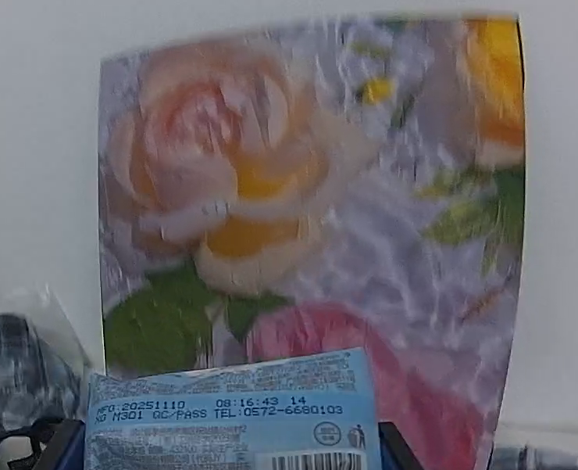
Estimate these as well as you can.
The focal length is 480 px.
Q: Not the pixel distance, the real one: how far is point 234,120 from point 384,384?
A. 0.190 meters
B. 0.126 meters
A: A. 0.190 meters
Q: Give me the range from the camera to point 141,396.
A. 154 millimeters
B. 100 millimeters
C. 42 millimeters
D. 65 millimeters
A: B. 100 millimeters
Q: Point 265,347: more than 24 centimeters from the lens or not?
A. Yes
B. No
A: A. Yes
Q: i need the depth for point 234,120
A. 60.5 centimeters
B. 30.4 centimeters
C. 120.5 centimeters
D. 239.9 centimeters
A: B. 30.4 centimeters
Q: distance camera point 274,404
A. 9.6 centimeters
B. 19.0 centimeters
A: A. 9.6 centimeters
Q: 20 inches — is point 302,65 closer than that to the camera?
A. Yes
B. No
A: A. Yes
